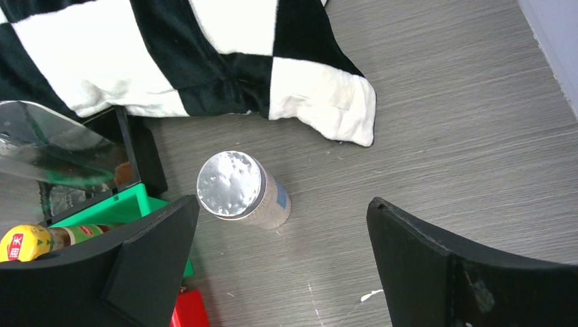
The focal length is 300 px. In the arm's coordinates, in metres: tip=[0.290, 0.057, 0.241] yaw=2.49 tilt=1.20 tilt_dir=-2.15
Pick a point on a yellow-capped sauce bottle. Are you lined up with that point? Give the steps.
Yellow-capped sauce bottle: pixel (28, 241)
Where the gripper would land if lowered vertically: (317, 238)
Gap right in the picture ≈ -0.192 m
Gap up in the picture ≈ -0.014 m
Picture right, in the arm's axes = (cos(yaw), sin(yaw)) = (cos(2.49), sin(2.49)) = (-0.795, 0.606)
Picture up, in the arm's axes = (-sin(yaw), cos(yaw)) = (-0.606, -0.795)
Move = gap right × picture right + gap up × picture up = -0.192 × (-0.795, 0.606) + (-0.014) × (-0.606, -0.795) = (0.161, -0.105) m
New position = tip + move = (0.290, 0.057) + (0.161, -0.105) = (0.451, -0.048) m
Length of the move = √(0.161² + (-0.105)²) = 0.192 m
Lined up (within 0.02 m)? 0.192 ≥ 0.02, so no
